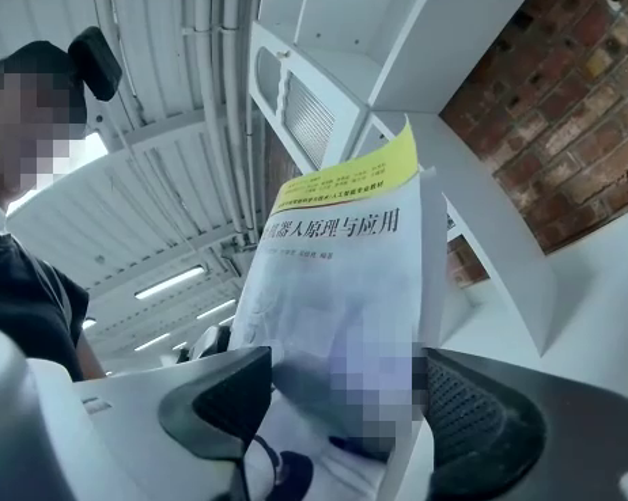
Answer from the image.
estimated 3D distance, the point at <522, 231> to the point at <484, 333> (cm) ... 23.5
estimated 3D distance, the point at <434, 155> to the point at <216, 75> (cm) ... 167.0
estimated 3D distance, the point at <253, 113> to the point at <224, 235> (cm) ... 216.5
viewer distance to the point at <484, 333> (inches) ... 13.5
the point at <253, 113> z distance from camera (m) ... 1.470
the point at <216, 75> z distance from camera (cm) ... 116.5
